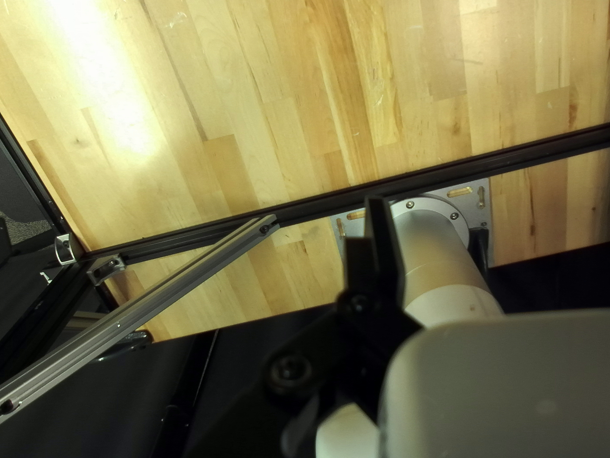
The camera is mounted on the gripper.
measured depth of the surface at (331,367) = 0.094 meters
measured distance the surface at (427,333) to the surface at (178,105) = 0.439 meters
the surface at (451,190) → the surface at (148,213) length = 0.346 meters
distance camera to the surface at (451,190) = 0.499 meters
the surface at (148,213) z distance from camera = 0.525 meters
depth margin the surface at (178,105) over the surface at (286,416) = 0.377 meters
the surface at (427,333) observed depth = 0.077 meters
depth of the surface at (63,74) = 0.450 meters
